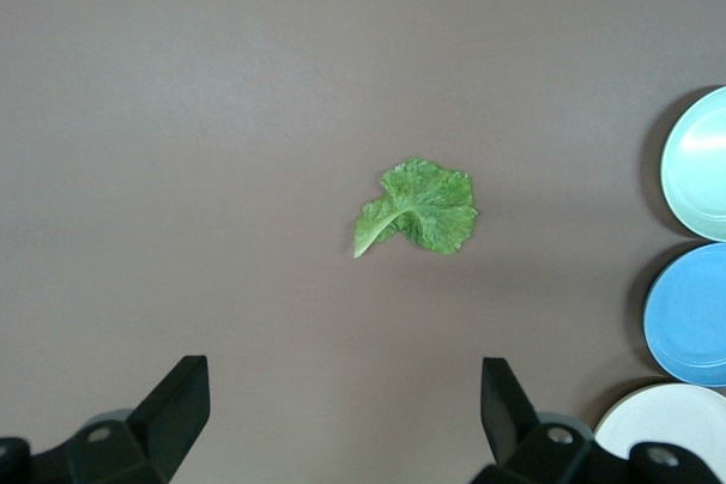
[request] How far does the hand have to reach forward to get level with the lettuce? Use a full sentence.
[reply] Projected onto the approach axis, the distance from the fingertips to the lettuce comes to 42.9 cm.
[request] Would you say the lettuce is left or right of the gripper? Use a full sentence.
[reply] To grasp the lettuce, the jaws have to slide right.
